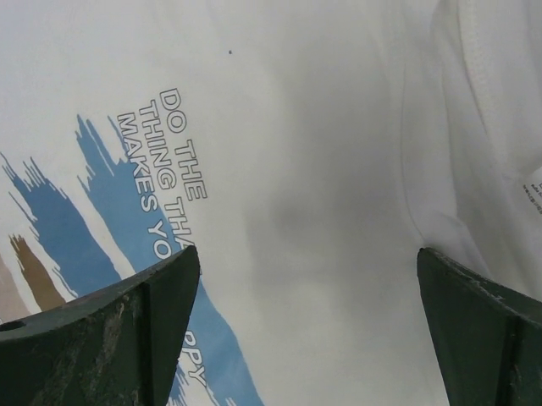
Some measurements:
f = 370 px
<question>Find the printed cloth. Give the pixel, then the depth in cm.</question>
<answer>(x=128, y=211), 21.3 centimetres</answer>
